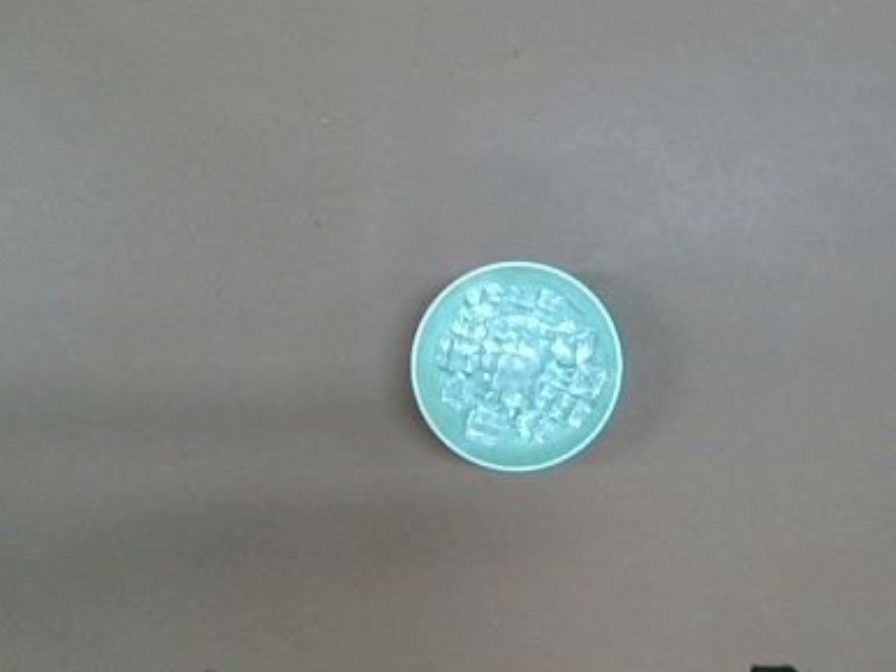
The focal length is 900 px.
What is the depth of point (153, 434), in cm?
62.5
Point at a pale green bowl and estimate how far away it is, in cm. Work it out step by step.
Position in the image: (510, 457)
Endpoints: (413, 367), (621, 367)
Apparent size = 621 − 413 = 208 px
Real size ≈ 13.5 cm
Depth = focal length × real size ÷ apparent size = 900 × 13.5 ÷ 208 = 58.4 cm
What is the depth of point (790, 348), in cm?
62.8
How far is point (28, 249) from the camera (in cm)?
61.0
